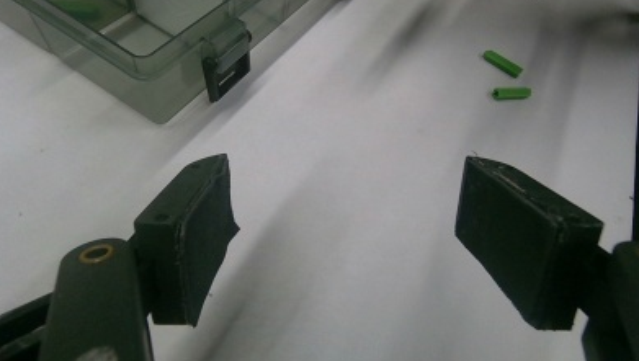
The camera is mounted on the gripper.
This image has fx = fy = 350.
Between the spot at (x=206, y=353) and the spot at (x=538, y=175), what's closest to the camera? The spot at (x=206, y=353)
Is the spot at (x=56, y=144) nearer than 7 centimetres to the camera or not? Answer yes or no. No
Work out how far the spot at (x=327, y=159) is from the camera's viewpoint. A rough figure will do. Around 17 centimetres
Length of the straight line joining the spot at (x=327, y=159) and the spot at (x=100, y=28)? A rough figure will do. Around 13 centimetres
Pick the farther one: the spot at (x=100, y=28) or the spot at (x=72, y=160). The spot at (x=100, y=28)
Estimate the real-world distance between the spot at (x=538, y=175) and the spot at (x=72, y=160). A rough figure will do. Around 22 centimetres
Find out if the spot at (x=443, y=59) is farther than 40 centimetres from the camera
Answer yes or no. No
